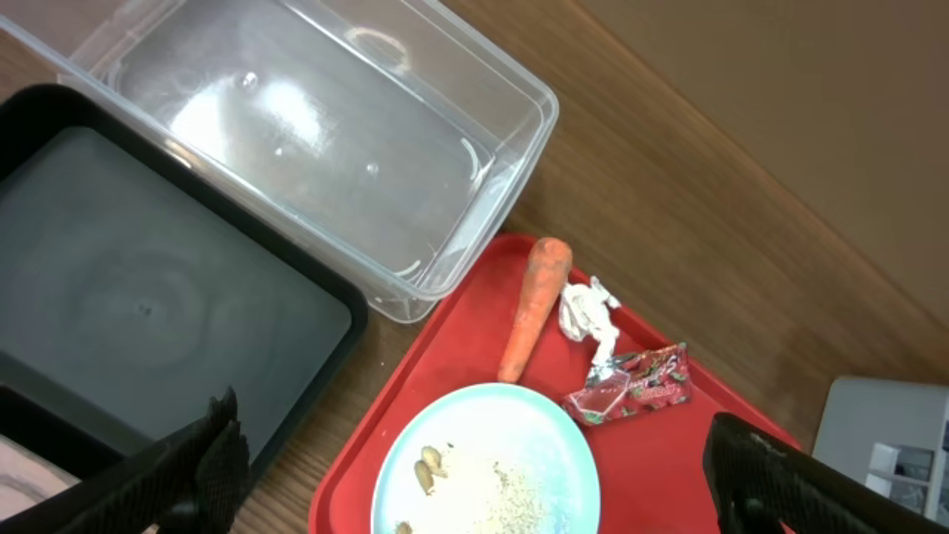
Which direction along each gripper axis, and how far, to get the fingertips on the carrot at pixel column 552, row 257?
2.4 in right, 3.6 in down and 11.3 in forward
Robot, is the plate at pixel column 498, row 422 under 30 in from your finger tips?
yes
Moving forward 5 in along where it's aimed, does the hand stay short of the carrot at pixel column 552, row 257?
yes
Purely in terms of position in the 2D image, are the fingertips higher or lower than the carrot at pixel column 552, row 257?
lower
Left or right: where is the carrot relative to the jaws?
right
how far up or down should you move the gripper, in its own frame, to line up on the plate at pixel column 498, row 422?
8.2 in down
